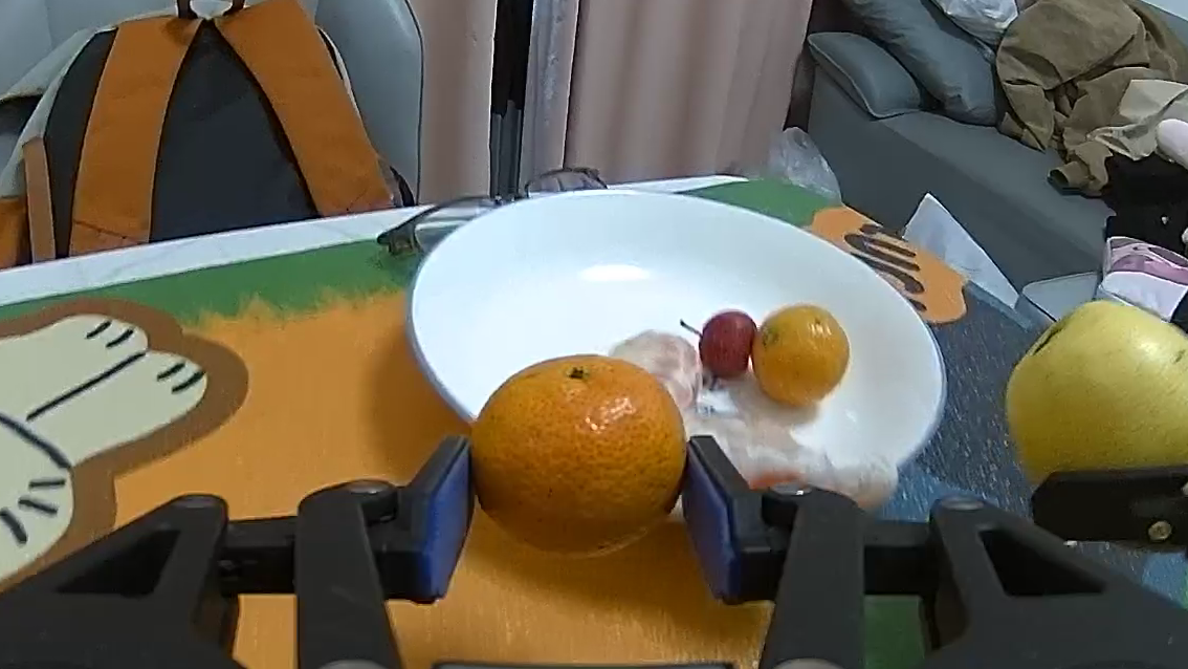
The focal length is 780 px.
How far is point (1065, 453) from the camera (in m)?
0.165
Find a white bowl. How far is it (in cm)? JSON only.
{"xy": [591, 251], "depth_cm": 35.6}
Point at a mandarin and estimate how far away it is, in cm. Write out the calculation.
Location: (580, 455)
Endpoints: (472, 464), (685, 445)
Size in pixels = √((685 − 472)² + (464 − 445)²) = 214 px
Real size ≈ 3.9 cm
Distance = focal length × real size / size in pixels = 780 × 3.9 / 214 = 14.2 cm
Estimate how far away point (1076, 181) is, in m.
1.483
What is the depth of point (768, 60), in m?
1.961
